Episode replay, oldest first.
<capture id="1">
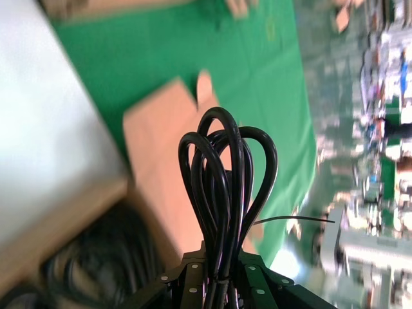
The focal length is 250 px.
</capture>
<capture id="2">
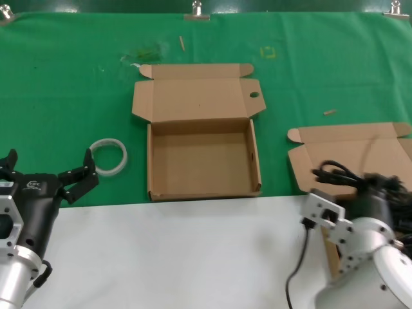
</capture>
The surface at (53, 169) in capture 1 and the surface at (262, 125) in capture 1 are 15 inches apart.
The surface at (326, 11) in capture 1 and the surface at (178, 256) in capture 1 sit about 173 inches from each other.
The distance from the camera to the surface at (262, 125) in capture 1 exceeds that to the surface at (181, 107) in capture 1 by 7 inches.
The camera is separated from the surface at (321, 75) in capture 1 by 142 inches.
